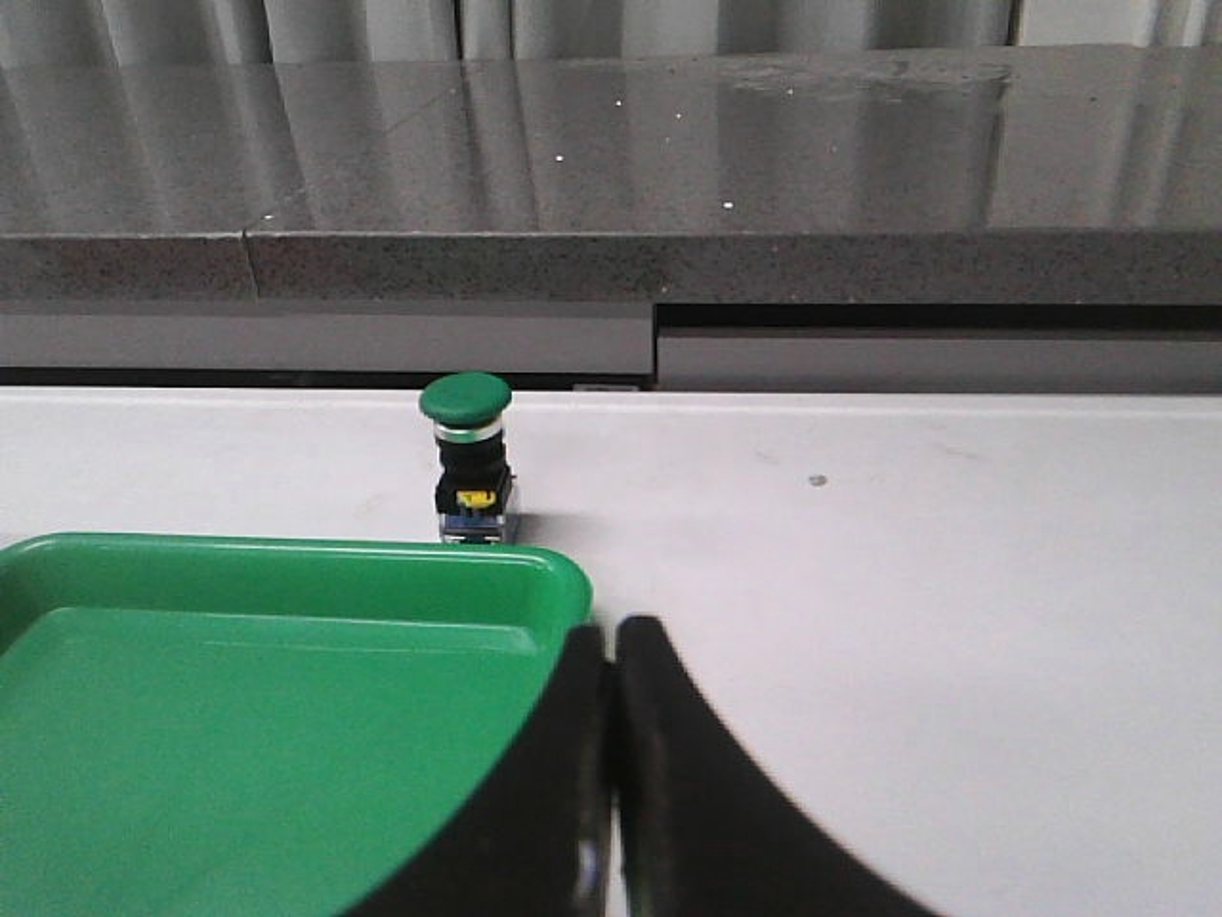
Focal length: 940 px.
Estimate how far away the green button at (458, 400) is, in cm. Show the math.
True span ~ 3.6 cm
Edge pixels: (421, 400), (508, 400)
Span in the image = 508 - 421 = 87 px
Depth = focal length * true span / span in the image = 940 * 3.6 / 87 = 38.9 cm
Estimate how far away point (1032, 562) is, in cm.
40.4
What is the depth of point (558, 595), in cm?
36.7
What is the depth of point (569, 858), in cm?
6.7
